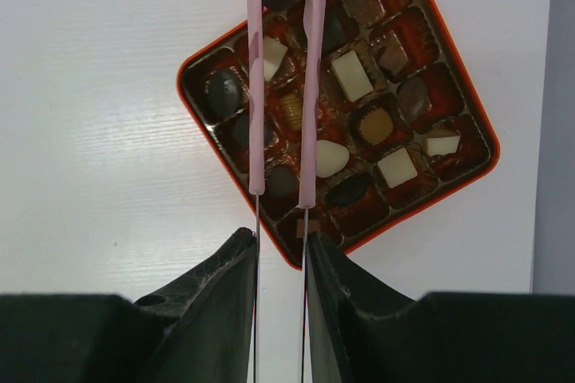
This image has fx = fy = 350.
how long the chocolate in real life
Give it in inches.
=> 1.4
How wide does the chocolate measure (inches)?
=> 0.8
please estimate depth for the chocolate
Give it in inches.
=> 10.7
